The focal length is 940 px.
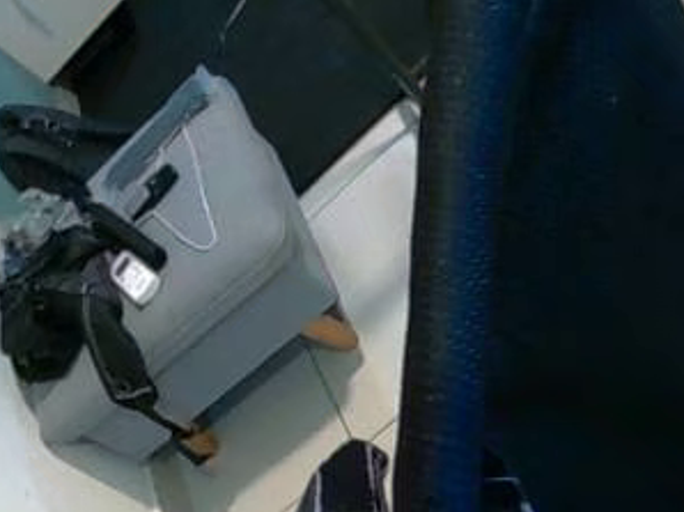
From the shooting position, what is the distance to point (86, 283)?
4.342 feet

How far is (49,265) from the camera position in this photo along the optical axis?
134.2 centimetres

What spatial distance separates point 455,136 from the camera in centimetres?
8.7

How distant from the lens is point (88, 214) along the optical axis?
1.459 metres

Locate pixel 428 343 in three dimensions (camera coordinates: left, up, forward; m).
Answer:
(-0.007, -0.008, 0.081)

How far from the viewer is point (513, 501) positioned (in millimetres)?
85

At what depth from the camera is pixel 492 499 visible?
0.085 metres

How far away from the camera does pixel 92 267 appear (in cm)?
135.7

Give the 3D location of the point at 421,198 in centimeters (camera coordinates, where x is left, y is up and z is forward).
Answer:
(-0.7, 0.5, 8.9)

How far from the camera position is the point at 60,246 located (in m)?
1.378

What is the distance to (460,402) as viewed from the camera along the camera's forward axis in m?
0.079
